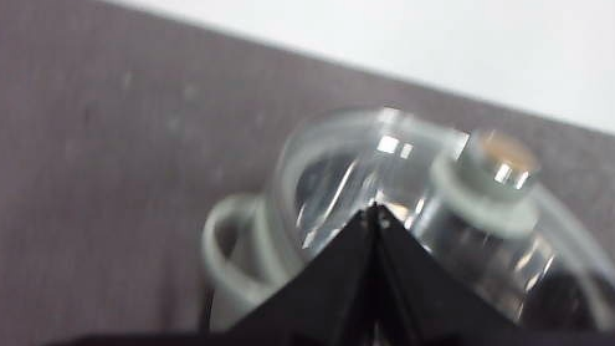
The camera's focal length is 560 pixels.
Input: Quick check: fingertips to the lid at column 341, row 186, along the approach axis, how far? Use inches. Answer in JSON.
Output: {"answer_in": 9.6}
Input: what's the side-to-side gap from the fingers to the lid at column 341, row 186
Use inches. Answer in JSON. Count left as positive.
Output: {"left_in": 0.9}
